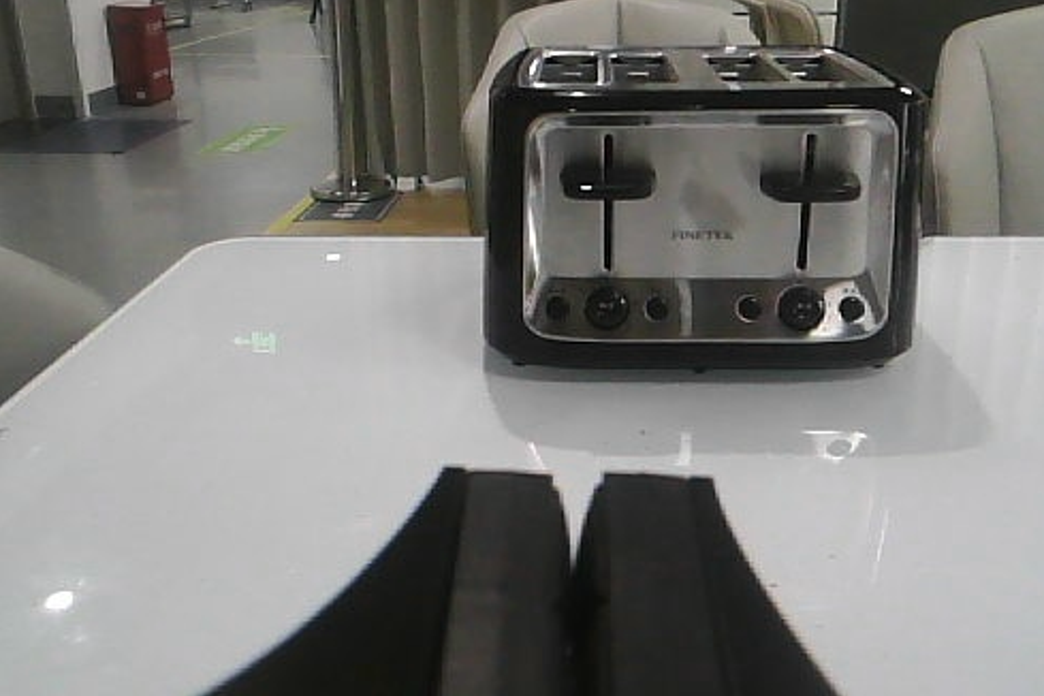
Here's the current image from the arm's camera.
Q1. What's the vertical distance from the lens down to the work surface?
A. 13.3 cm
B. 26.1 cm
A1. B

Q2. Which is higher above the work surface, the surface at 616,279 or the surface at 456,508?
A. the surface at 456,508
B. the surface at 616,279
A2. A

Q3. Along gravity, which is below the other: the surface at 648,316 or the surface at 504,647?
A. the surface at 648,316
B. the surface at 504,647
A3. A

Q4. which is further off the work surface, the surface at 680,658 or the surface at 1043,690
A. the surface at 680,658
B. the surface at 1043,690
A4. A

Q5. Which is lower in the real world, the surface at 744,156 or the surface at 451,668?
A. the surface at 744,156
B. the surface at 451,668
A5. A

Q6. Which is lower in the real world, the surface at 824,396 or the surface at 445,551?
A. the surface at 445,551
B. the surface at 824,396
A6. B

